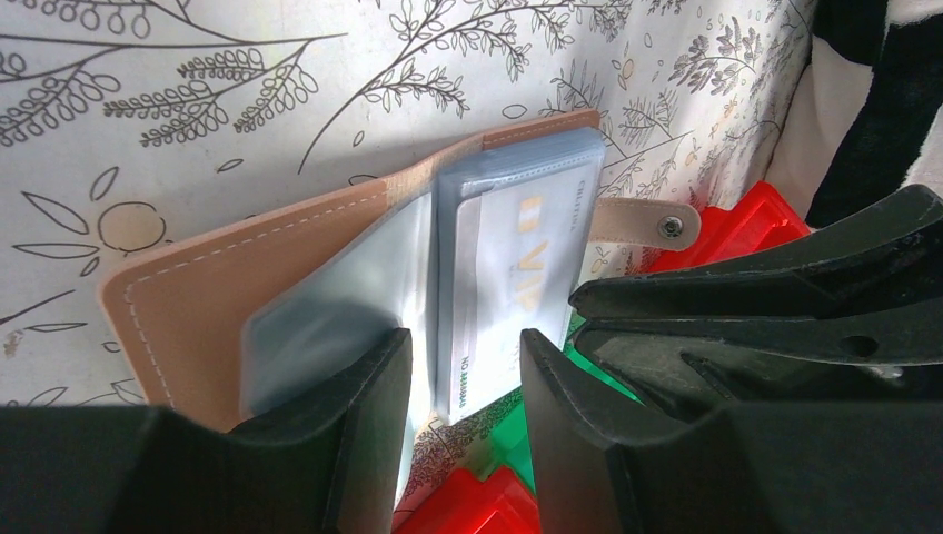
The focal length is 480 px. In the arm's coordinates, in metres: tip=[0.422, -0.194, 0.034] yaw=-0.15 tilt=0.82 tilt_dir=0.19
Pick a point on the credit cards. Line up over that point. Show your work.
Credit cards: at (524, 267)
Going straight down, the gripper lands at: (462, 329)
Error right in the picture ≈ 0.023 m
Error up in the picture ≈ 0.016 m
Picture right, in the arm's axes = (cos(yaw), sin(yaw)) = (cos(-0.15), sin(-0.15)) = (0.989, -0.149)
Picture up, in the arm's axes = (-sin(yaw), cos(yaw)) = (0.149, 0.989)
Move = error right · picture right + error up · picture up = 0.023 · (0.989, -0.149) + 0.016 · (0.149, 0.989) = (0.025, 0.012) m
New position = tip + move = (0.422, -0.194) + (0.025, 0.012) = (0.447, -0.182) m
Distance to move = √(0.025² + 0.012²) = 0.028 m
Lined up already (within 0.02 m)? 0.028 ≥ 0.02, so no
